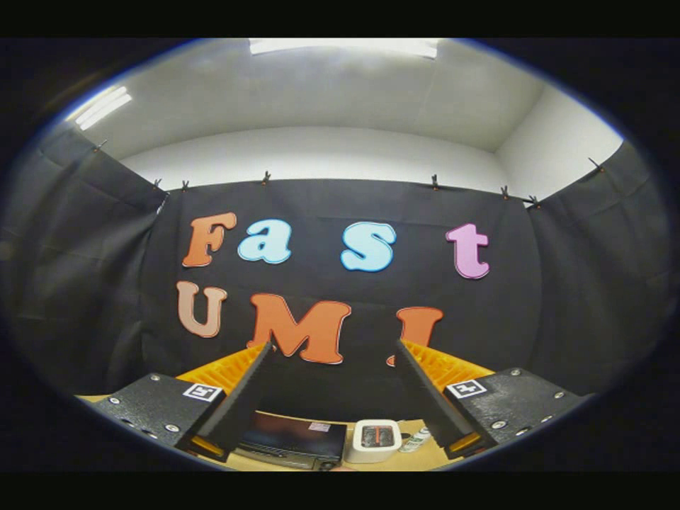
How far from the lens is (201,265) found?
0.764 m

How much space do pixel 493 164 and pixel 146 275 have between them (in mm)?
2670

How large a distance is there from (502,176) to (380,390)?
2.166 m

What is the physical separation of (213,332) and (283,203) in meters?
0.596

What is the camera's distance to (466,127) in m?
1.455

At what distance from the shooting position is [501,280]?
0.689 m

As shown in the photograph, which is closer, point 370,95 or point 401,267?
point 401,267

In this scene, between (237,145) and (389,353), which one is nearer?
(389,353)

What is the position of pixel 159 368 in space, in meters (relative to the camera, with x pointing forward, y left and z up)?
(0.644, 0.772, -0.548)

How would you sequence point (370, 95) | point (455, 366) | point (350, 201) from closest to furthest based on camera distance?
point (455, 366)
point (350, 201)
point (370, 95)

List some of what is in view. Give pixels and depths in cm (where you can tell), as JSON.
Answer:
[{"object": "toaster oven", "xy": [294, 440]}, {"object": "desk", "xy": [404, 461]}, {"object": "white ceiling", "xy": [329, 91], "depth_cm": 127.5}]

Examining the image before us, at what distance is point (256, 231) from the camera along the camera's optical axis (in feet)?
2.587

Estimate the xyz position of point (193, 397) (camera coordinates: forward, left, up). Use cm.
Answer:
(5.8, 5.5, -6.0)

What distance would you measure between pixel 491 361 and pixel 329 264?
68.8cm

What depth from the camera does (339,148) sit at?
5.155ft

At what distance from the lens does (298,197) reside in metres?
0.833

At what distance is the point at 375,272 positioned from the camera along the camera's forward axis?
27.89 inches

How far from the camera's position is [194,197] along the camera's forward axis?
889 mm
